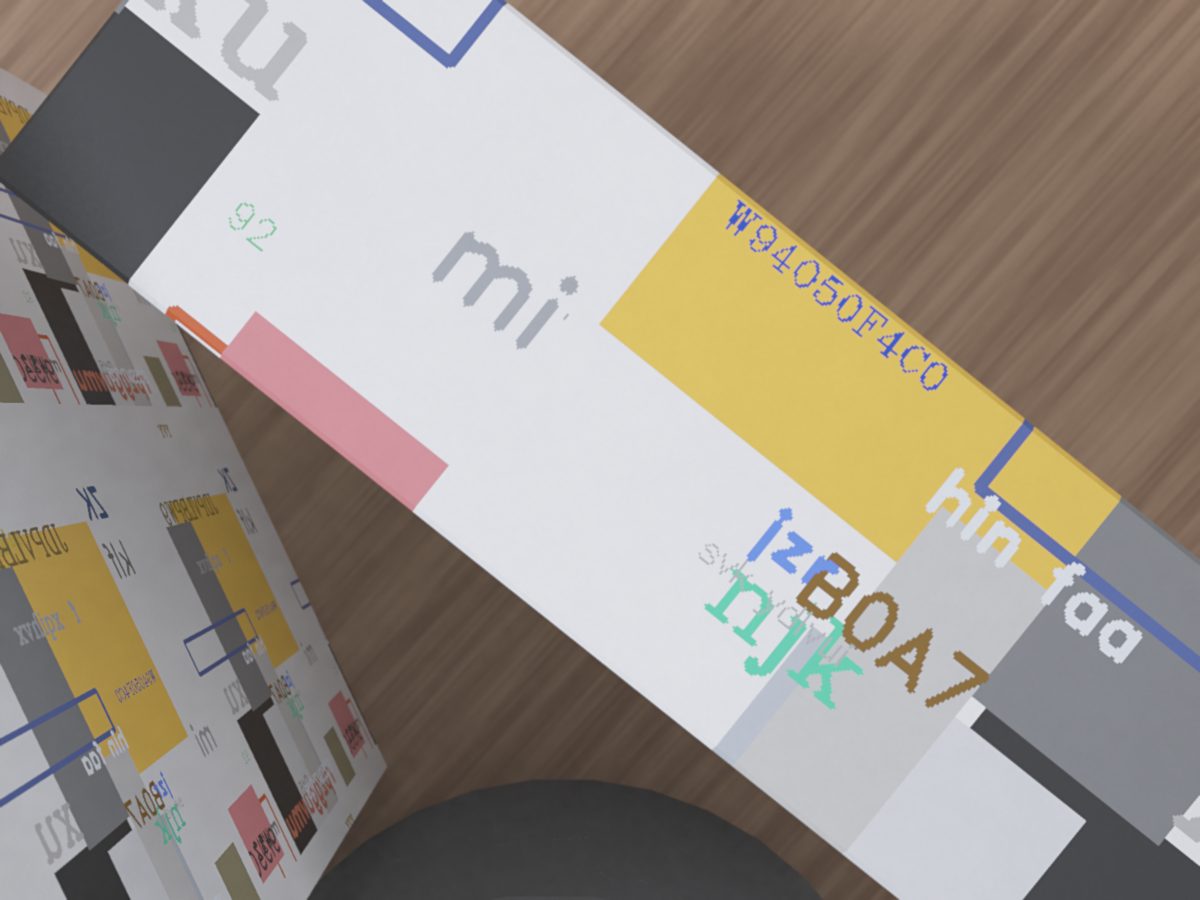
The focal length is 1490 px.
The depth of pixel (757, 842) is 35.3 cm.
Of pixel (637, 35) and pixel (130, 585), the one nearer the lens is pixel (130, 585).
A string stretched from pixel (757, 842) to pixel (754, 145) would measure 16.6 cm.
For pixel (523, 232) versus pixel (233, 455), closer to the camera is pixel (523, 232).
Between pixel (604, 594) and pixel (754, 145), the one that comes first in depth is pixel (604, 594).
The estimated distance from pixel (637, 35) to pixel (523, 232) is 17.6 cm.
